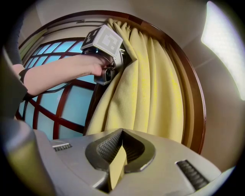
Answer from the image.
- Check which of the surface at (72, 98) and the surface at (76, 134) is farther from the camera. Tell me briefly.
- It's the surface at (72, 98).
- Distance, the surface at (72, 98) to the surface at (75, 111)? Roughly is fine. Tell me briefly.
- About 3 in.
- Estimate the camera's range to the surface at (75, 97). Roughly is fine. Tell me briefly.
- The camera is 12 in from the surface at (75, 97).
- does the camera sit more than 20 in from the surface at (70, 106)
(yes/no)
- No
- Is the surface at (78, 110) in excess of 5 in from the lens? (yes/no)
- Yes
- Could you estimate how far the surface at (75, 111) is from the camera? Roughly is fine. Tell me briefly.
- Somewhere near 11 in.
- Give me the range from the camera to the surface at (81, 124). Roughly is fine. Tell me briefly.
- I'd estimate 11 in.
